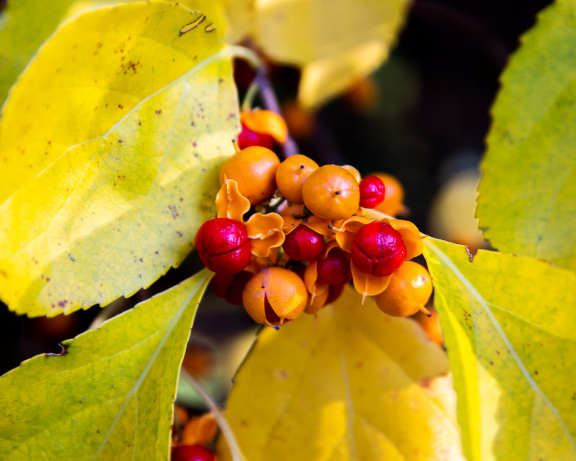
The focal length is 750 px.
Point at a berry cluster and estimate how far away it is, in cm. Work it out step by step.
Pixel: (306, 233)
Edge pixels: (216, 197), (430, 283)
Size in the image = sqrt((430 - 216)**2 + (283 - 197)**2) = 231 px
Real size ~ 2.9 cm
Depth = focal length * real size / size in the image = 750 * 2.9 / 231 = 9.4 cm
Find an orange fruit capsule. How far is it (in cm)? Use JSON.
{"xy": [274, 296], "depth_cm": 9.2}
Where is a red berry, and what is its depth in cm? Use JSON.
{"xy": [223, 245], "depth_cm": 9.1}
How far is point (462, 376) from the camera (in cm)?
9.0
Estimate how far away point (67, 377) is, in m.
0.097
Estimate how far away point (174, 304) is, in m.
0.101
